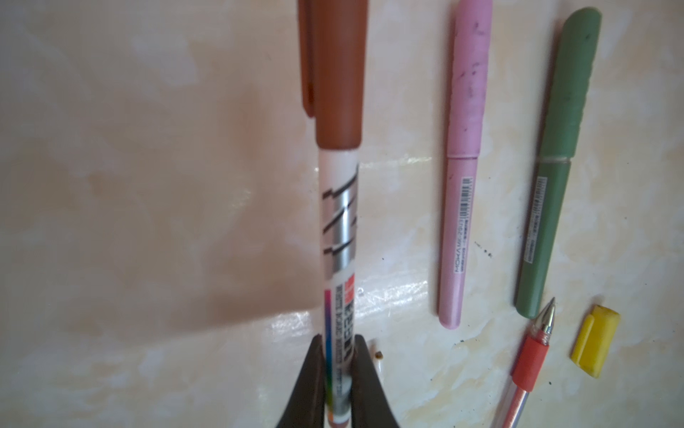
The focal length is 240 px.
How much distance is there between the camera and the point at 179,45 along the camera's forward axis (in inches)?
3.23

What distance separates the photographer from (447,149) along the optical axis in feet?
0.350

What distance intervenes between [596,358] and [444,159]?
16.2cm

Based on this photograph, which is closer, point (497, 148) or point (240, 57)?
point (240, 57)

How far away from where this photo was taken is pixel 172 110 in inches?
3.35

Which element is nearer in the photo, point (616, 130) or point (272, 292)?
point (272, 292)

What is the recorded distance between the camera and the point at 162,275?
0.095m

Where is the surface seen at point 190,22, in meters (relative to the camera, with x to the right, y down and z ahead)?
(-0.050, -0.059, 0.082)

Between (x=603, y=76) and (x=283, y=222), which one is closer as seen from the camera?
(x=283, y=222)

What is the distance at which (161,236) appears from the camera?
92mm

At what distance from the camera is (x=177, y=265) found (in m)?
0.095

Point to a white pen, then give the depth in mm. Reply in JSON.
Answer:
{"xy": [338, 222], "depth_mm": 59}

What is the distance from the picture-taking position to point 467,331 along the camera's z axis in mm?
135

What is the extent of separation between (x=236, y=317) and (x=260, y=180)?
2.26 inches

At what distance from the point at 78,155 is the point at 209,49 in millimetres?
56

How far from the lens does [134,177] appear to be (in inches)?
3.40

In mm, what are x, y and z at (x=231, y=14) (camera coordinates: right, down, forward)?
(-37, -63, 84)

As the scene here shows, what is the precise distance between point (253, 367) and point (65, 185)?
9.8 centimetres
